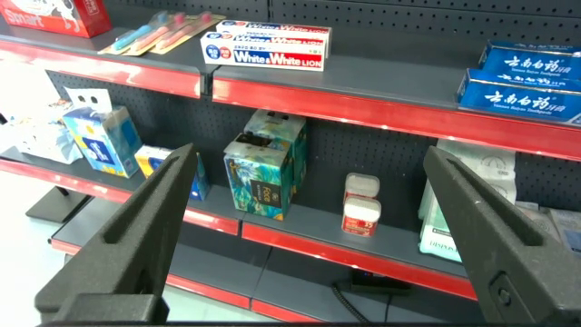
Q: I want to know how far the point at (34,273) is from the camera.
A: 108.3 centimetres
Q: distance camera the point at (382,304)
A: 92.4 centimetres
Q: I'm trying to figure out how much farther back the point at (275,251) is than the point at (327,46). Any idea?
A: 54.1 centimetres
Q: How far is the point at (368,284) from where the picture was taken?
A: 94.0 centimetres
